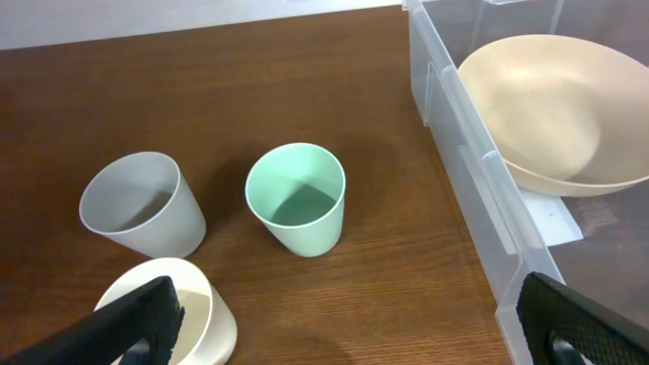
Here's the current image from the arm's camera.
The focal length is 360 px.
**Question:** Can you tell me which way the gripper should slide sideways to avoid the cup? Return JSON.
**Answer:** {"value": "right"}

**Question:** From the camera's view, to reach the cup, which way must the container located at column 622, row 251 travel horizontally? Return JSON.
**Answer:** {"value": "left"}

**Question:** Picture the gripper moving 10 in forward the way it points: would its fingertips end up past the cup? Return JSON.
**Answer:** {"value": true}

